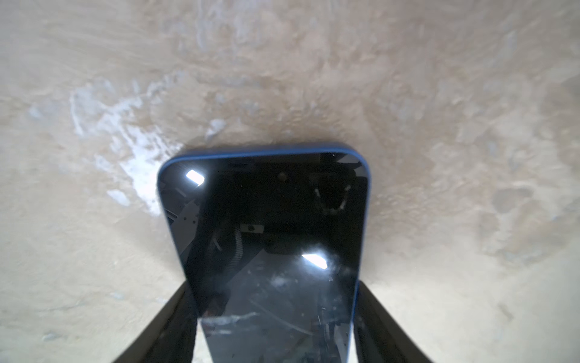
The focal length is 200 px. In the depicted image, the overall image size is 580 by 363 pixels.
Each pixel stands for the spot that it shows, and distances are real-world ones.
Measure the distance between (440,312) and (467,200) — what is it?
0.195 feet

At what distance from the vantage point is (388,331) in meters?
0.070

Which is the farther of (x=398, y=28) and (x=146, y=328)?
(x=146, y=328)

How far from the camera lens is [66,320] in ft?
0.316

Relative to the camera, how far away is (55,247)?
0.079m

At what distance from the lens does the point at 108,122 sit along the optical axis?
0.060m

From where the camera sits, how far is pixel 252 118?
0.060 meters

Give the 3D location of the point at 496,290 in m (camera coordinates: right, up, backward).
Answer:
(0.097, -0.048, -0.091)

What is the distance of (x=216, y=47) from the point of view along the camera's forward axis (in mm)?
52

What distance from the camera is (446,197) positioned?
7.1 centimetres

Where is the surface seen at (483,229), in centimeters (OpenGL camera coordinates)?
(7.7, -1.9, -7.7)

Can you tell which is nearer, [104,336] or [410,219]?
[410,219]

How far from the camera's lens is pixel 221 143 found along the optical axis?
0.063 meters

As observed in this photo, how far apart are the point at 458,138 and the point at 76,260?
145 millimetres

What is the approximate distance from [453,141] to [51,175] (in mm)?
130

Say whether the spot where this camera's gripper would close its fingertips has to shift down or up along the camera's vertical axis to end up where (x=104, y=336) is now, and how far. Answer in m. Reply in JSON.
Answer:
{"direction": "down", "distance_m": 0.024}

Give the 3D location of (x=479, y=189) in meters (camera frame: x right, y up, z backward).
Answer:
(0.069, -0.004, -0.070)

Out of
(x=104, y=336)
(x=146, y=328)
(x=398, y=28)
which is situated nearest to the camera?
(x=398, y=28)

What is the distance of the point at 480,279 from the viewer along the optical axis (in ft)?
0.288

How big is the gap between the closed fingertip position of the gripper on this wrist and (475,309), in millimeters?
93

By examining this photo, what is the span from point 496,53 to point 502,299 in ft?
0.338

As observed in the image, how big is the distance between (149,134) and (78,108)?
2.0 centimetres

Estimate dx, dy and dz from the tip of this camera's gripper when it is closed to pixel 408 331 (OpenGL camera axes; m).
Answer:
(0.064, -0.022, -0.005)

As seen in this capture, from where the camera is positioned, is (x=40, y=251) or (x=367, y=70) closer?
(x=367, y=70)

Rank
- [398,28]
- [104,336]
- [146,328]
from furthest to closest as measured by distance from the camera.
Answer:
1. [104,336]
2. [146,328]
3. [398,28]

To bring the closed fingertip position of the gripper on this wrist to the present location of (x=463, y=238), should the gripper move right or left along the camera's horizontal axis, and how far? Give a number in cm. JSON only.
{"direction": "right", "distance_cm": 7.1}

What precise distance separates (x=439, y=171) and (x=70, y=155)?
0.393 feet
